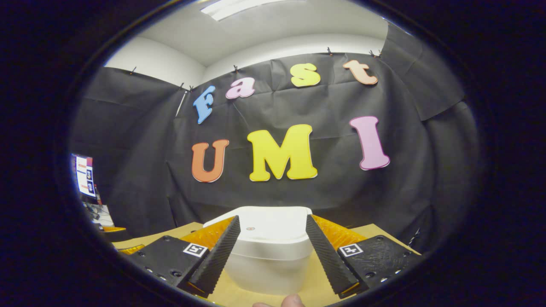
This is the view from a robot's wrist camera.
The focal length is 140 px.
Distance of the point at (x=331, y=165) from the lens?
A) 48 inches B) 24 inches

B) 24 inches

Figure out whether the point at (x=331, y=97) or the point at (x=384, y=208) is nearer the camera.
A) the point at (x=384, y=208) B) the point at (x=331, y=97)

A) the point at (x=384, y=208)

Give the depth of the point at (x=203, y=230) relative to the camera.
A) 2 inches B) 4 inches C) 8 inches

B) 4 inches

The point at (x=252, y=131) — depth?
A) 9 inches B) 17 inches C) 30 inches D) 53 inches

C) 30 inches

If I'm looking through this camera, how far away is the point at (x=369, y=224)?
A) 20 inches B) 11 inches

A) 20 inches

